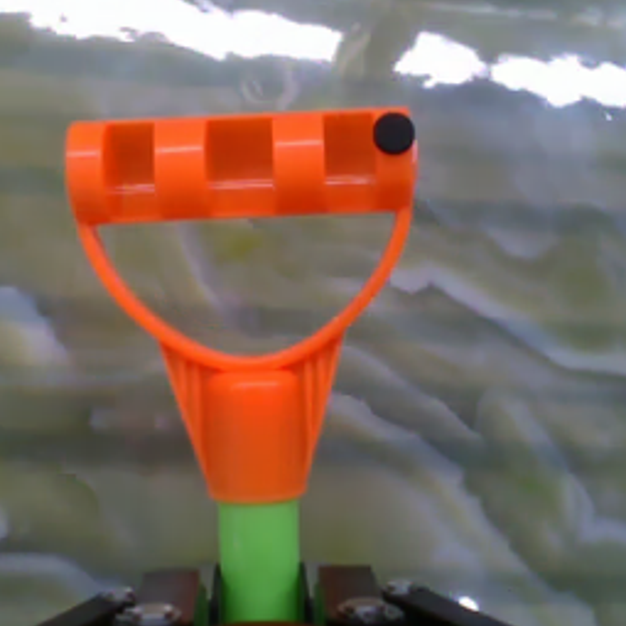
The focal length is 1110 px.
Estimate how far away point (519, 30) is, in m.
0.390
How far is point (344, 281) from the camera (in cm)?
35.5
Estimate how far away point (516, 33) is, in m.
0.390
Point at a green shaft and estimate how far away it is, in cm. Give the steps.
Position in the image: (258, 529)
Endpoints: (219, 562), (298, 562)
Size in pixels = 298 - 219 = 79 px
Physical size: about 1.1 cm
Distance from the camera = focal length * physical size / size in pixels = 1110 * 1.1 / 79 = 15.5 cm
